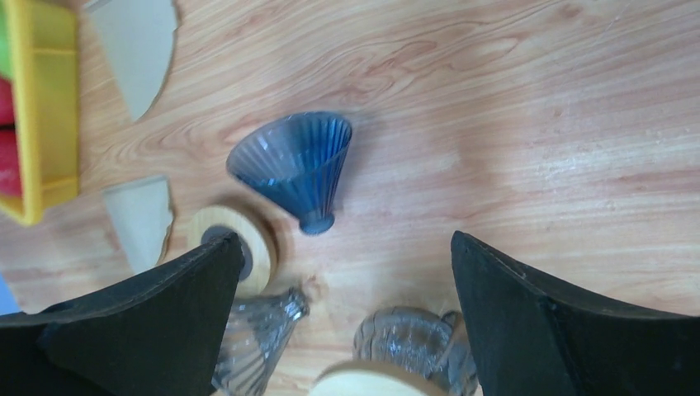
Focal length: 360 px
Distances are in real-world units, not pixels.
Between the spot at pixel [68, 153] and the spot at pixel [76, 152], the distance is 0.011 m.
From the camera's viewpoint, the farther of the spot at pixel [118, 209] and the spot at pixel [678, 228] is the spot at pixel [118, 209].
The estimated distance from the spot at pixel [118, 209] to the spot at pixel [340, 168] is 0.308 m.
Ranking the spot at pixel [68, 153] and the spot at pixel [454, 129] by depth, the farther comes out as the spot at pixel [68, 153].
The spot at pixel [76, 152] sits 0.414 m from the camera.
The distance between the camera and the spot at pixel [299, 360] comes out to 0.388 m.
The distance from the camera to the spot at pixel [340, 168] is 0.272 m.
